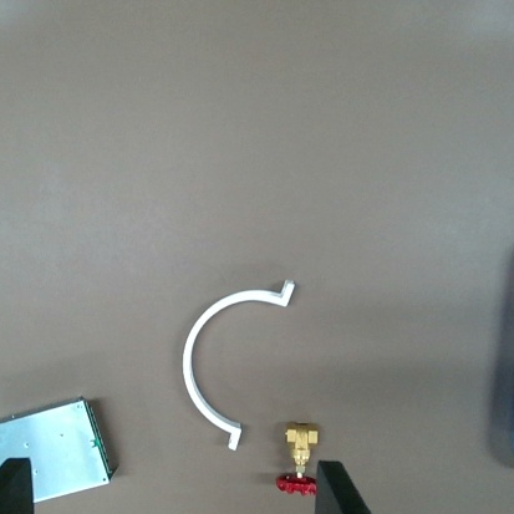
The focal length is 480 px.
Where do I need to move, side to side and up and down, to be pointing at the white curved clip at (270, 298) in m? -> 0.081 right, 0.037 up
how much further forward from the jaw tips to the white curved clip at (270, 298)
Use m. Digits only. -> 0.363
